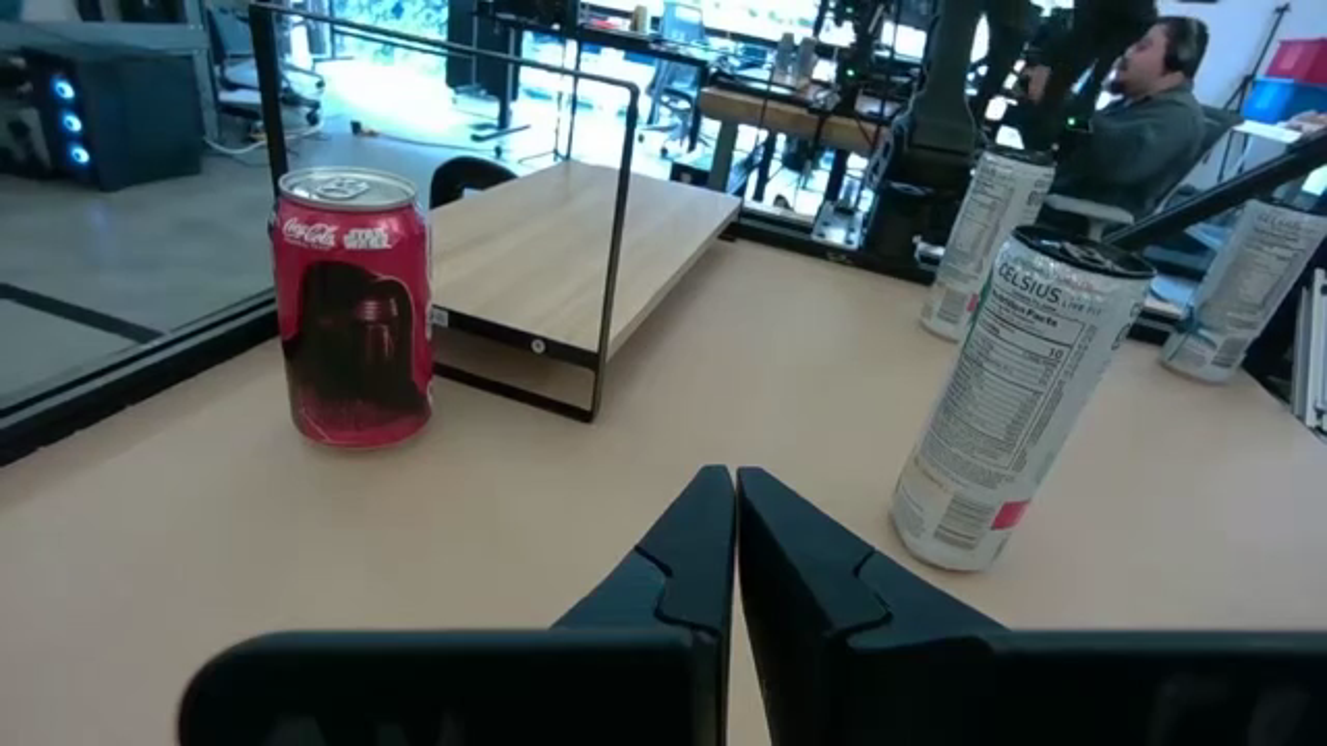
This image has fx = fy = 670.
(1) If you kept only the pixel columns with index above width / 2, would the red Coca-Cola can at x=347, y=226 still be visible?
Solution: no
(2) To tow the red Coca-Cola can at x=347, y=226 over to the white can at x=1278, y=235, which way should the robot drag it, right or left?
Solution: right
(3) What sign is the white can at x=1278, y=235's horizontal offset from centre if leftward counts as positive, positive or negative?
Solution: negative
